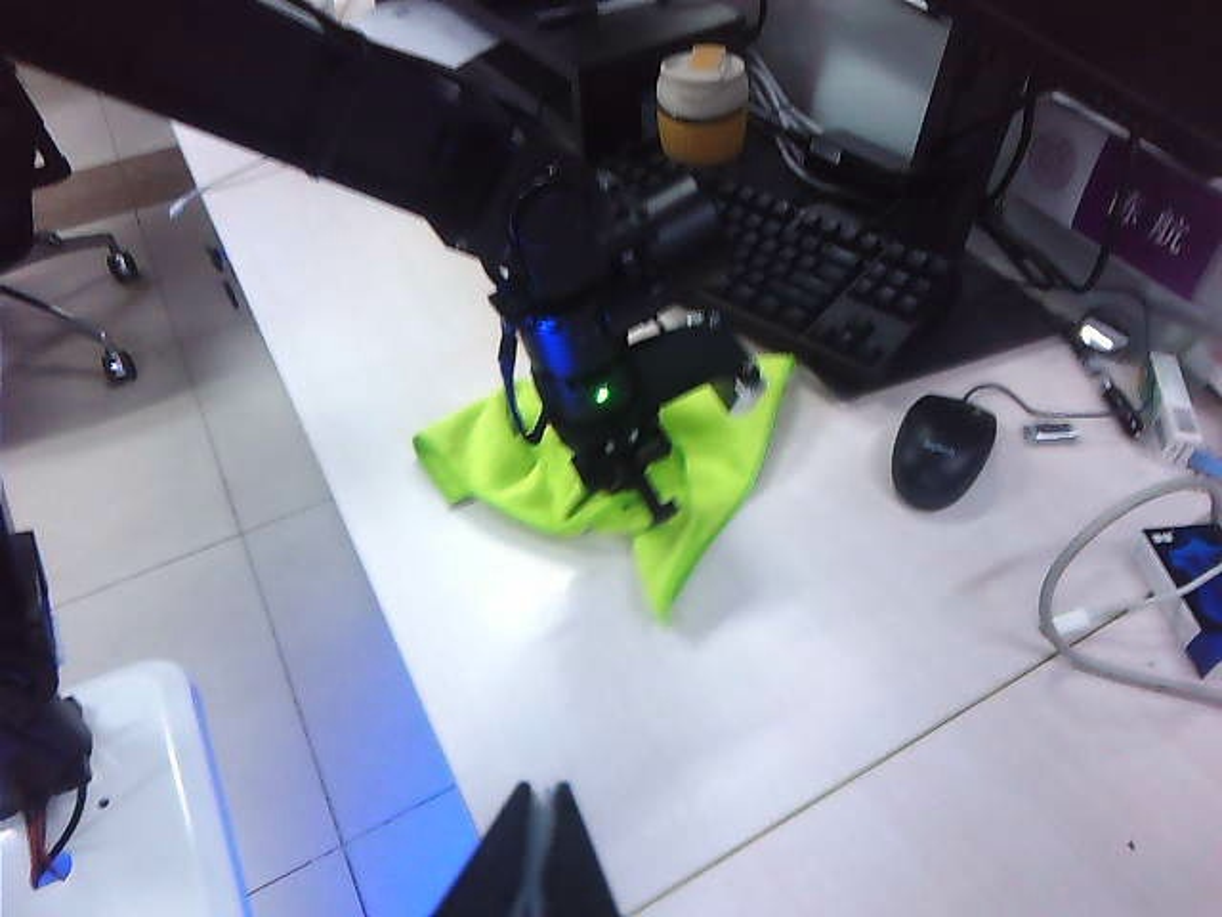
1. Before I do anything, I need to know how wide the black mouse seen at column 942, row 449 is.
My estimate is 6.1 centimeters.
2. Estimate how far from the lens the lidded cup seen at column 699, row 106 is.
Estimated at 79.4 centimeters.
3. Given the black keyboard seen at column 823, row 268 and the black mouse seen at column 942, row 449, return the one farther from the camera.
My answer is the black keyboard.
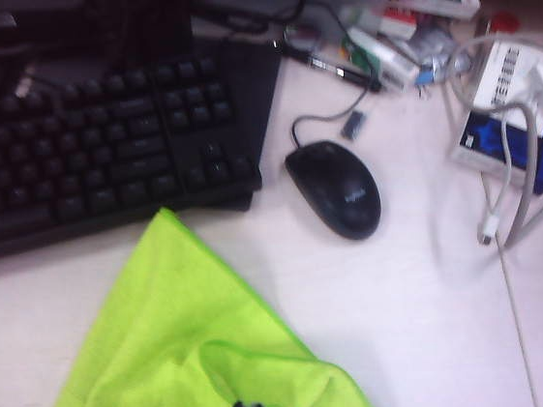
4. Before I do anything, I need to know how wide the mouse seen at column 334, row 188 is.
My estimate is 6.2 centimeters.
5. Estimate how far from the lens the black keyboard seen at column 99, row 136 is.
Estimated at 36.7 centimeters.
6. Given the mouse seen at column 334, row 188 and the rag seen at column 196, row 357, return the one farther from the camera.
My answer is the mouse.
